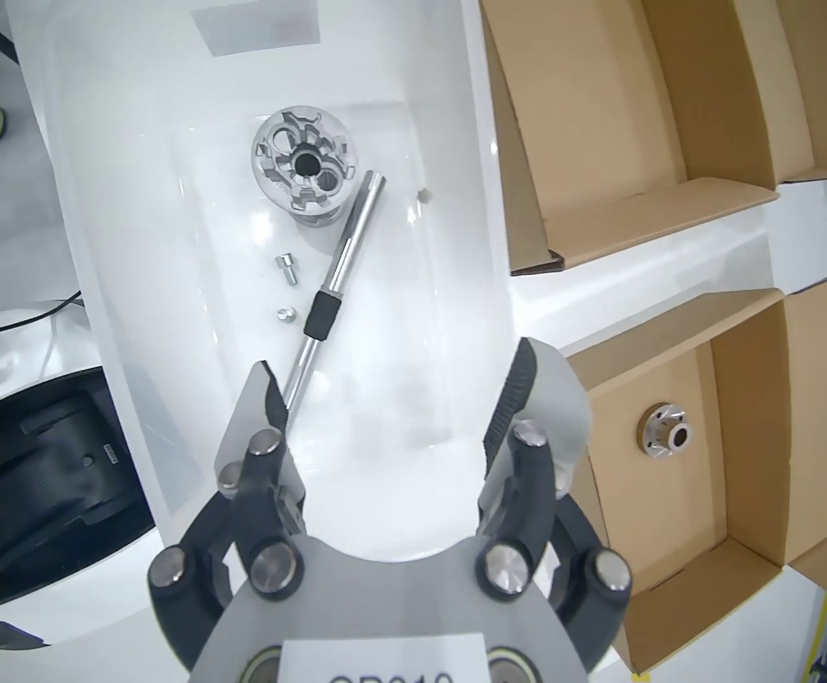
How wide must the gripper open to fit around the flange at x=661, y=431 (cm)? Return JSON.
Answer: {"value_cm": 5.3}
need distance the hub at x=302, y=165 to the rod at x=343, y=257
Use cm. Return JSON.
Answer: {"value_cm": 7.2}
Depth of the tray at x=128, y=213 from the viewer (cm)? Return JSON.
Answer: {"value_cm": 20.7}
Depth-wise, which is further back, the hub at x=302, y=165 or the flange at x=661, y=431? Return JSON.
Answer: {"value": "flange"}
